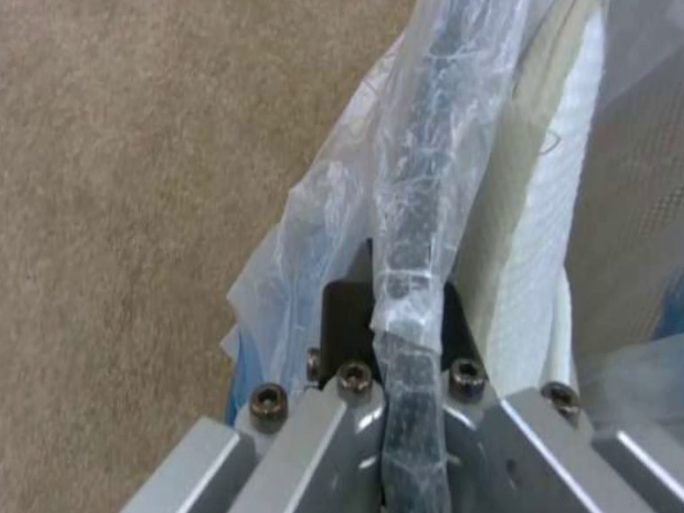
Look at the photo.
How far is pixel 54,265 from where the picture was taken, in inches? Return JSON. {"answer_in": 14}
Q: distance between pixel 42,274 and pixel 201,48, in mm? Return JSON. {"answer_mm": 215}
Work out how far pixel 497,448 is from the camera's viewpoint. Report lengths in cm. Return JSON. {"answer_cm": 9}
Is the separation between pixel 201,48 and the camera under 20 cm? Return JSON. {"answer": false}
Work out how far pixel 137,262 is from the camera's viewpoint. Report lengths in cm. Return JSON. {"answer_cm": 37}
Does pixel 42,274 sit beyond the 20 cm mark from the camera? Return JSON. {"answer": true}
